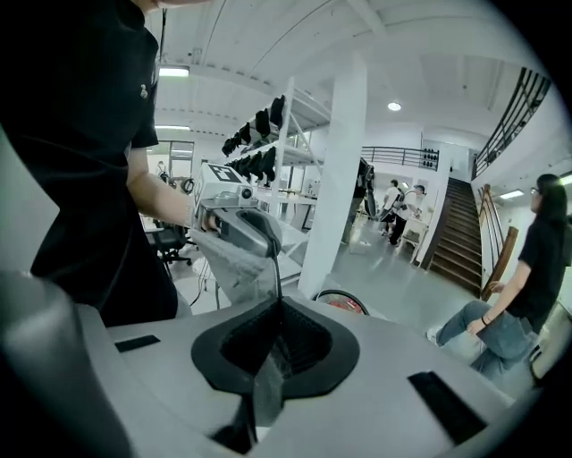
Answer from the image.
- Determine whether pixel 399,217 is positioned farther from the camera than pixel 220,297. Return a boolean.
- True
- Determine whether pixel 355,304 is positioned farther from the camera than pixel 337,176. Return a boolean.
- False
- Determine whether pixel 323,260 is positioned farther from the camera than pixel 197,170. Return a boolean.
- False
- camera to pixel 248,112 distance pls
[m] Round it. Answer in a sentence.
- The depth at pixel 248,112 is 3.0 m.
